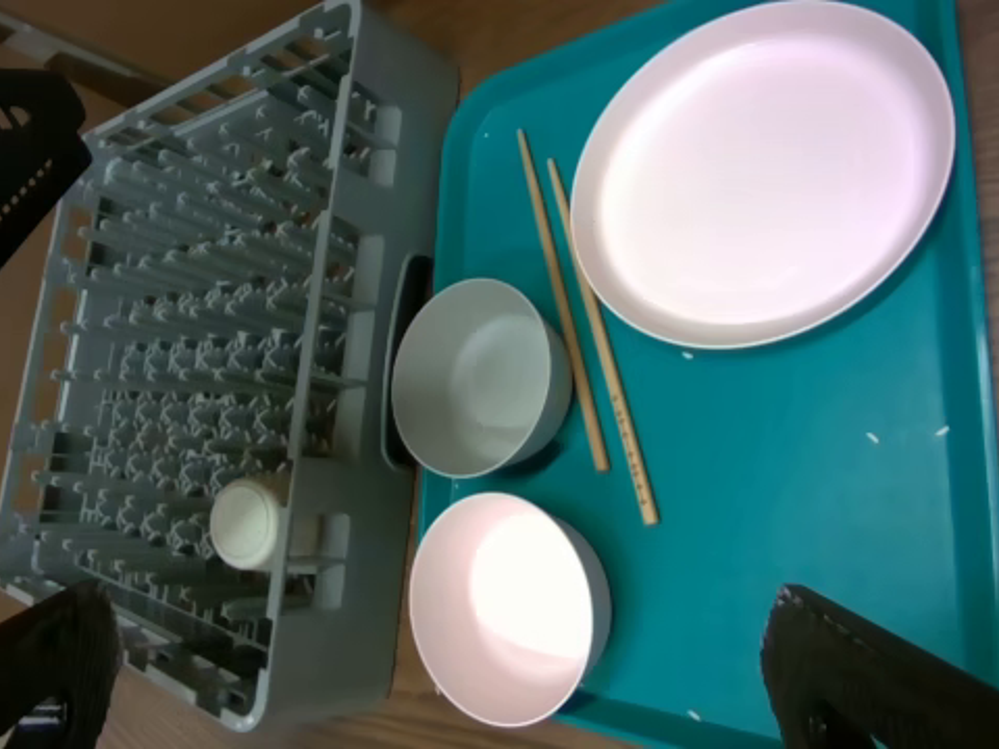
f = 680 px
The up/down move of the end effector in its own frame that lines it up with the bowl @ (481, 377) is 12.1 cm down.
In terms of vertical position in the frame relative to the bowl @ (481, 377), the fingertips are further down.
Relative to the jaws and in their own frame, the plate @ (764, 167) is 17.2 cm right, 2.2 cm up and 29.8 cm forward.
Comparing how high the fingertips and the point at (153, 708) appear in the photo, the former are higher.
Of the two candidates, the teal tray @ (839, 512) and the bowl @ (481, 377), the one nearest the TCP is the teal tray.
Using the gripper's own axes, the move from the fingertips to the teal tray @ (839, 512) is 18.4 cm right, 11.6 cm down and 18.4 cm forward.
